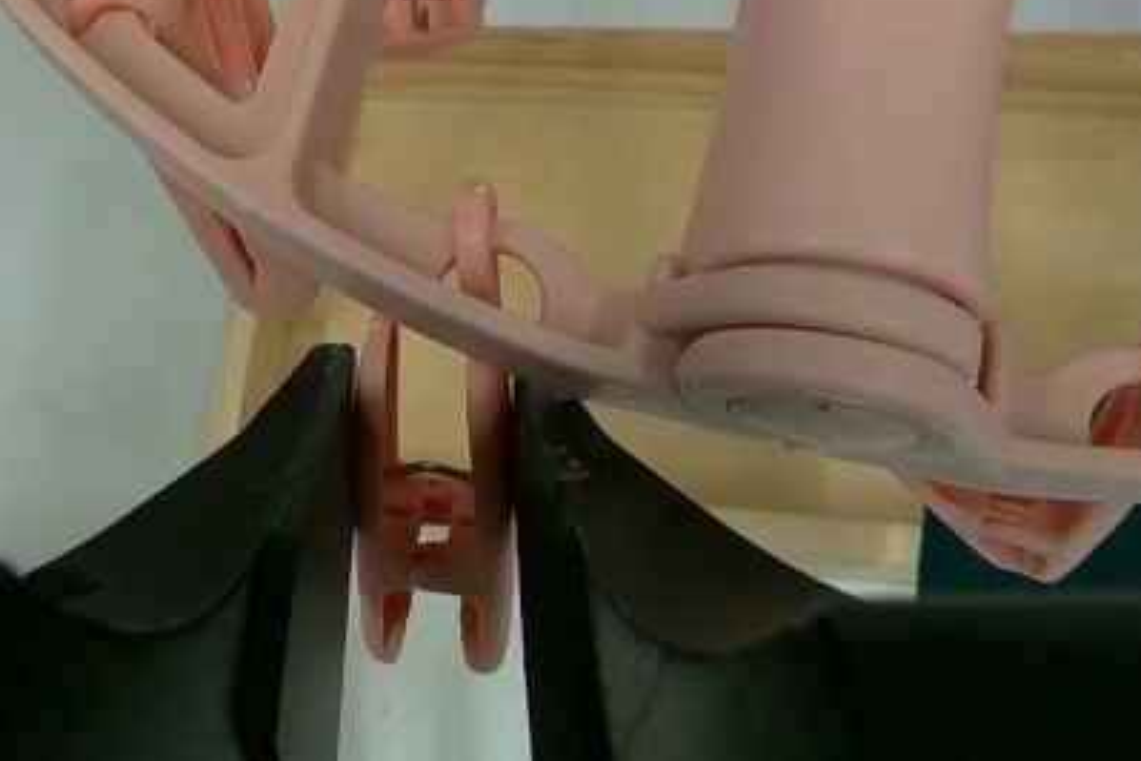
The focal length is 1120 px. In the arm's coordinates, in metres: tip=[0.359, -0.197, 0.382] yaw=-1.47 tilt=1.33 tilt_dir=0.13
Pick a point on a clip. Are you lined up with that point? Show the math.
Clip: at (427, 522)
Where the gripper would land if lowered vertically: (427, 374)
Offset right in the image ≈ 0.001 m
Offset up in the image ≈ -0.020 m
Image right, in the arm's axes = (cos(yaw), sin(yaw)) = (cos(-1.47), sin(-1.47)) = (0.101, -0.995)
Image up, in the arm's axes = (-sin(yaw), cos(yaw)) = (0.995, 0.101)
Move = offset right * image right + offset up * image up = 0.001 * (0.101, -0.995) + (-0.020) * (0.995, 0.101) = (-0.020, -0.003) m
Target = tip + move = (0.359, -0.197) + (-0.020, -0.003) = (0.339, -0.200) m
Length of the move = sqrt((-0.020)^2 + (-0.003)^2) = 0.02022 m
Lined up (within 0.02 m)? 0.02022 >= 0.02, so no
